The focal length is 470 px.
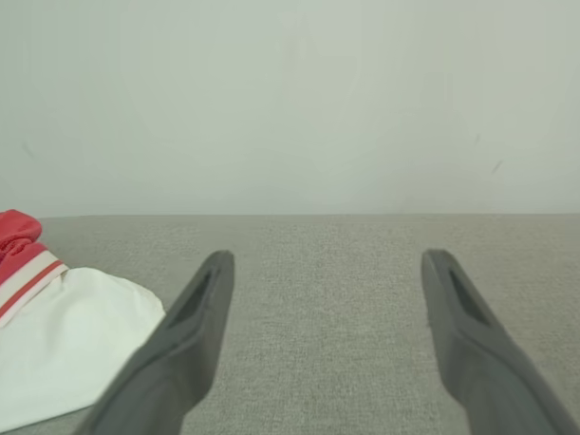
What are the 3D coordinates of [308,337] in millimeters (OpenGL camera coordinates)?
(12, -71, -270)

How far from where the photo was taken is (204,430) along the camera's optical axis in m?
0.216

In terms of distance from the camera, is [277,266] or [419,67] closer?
[277,266]

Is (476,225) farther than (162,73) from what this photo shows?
No

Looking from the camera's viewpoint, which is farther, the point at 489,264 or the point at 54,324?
the point at 489,264

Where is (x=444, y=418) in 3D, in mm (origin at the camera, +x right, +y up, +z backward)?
(76, -99, -214)

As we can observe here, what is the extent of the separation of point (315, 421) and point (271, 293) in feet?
0.357

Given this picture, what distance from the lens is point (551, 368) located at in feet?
0.784

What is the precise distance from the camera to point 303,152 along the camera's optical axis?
586mm

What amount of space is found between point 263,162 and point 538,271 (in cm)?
35.9

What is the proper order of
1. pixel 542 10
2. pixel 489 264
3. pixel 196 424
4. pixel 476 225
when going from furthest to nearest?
pixel 542 10, pixel 476 225, pixel 489 264, pixel 196 424

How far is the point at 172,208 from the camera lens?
617mm

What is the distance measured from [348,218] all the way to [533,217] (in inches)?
7.26

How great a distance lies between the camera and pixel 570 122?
1.846 ft

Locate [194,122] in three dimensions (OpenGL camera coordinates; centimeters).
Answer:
(-11.4, 11.4, -57.6)

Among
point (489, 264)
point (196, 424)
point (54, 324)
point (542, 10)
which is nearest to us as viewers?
point (196, 424)

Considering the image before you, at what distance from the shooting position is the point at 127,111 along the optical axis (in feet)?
1.876

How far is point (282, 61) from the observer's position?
546 millimetres

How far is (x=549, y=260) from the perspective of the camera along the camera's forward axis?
1.131ft

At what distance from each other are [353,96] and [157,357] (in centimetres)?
51.9

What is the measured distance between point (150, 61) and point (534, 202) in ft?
1.704

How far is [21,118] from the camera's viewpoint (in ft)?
1.894

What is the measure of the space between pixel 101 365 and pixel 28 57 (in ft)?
1.462
